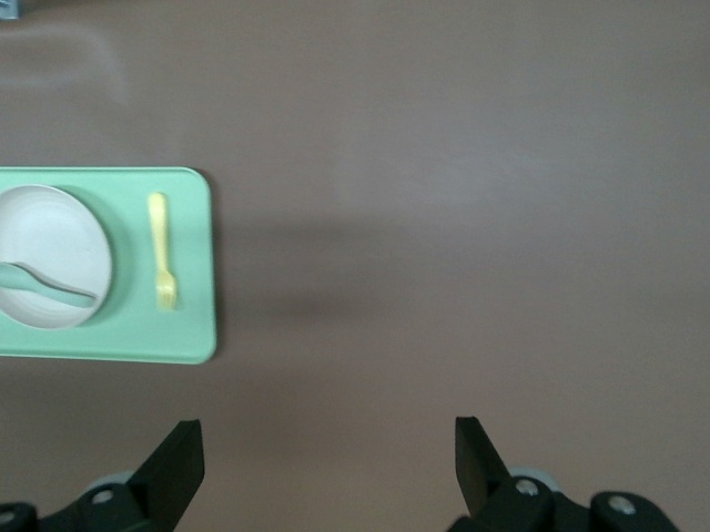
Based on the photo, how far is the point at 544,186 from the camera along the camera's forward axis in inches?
20.49

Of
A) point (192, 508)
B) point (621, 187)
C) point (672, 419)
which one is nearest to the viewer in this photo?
point (621, 187)

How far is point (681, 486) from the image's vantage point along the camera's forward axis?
0.561 m

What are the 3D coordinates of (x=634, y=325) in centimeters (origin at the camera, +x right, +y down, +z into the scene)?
(34.8, 7.3, 53.6)

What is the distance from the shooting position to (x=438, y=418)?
57.9 centimetres

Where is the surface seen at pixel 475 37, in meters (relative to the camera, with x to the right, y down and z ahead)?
(0.139, -0.272, 0.502)

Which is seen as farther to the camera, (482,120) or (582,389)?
(582,389)

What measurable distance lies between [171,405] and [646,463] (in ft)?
2.146

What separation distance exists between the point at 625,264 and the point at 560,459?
27.2cm

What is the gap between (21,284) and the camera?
23.21 inches

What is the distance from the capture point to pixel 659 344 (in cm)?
53.6

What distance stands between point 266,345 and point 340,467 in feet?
0.665

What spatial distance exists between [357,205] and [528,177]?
21.2 centimetres

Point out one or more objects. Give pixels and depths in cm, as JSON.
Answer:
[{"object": "plate", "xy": [56, 238], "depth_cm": 58.9}, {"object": "fork", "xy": [163, 249], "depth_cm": 57.5}, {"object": "tray", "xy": [168, 344], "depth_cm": 59.8}]

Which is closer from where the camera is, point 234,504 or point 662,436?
point 662,436

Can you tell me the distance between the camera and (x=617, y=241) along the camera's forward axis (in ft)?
1.713

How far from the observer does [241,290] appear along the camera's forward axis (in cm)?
57.8

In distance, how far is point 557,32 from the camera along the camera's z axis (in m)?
0.493
